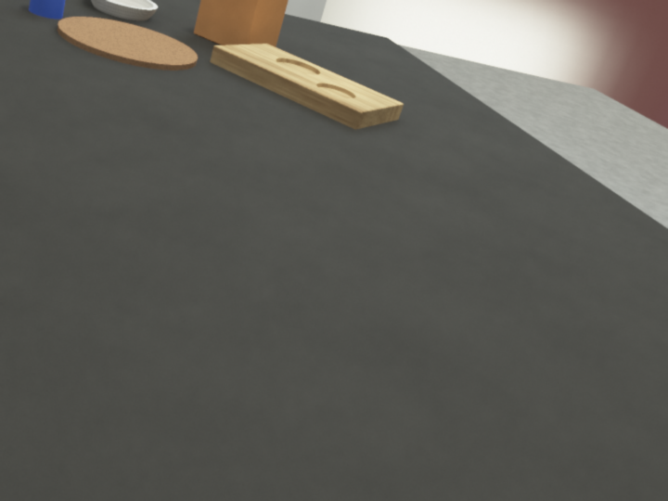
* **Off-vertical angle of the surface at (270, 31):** 0°
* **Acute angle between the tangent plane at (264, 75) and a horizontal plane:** 89°
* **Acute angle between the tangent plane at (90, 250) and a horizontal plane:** 0°
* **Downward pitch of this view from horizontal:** 24°
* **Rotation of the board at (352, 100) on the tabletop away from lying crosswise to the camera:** 30°
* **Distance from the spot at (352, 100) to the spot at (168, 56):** 5 inches
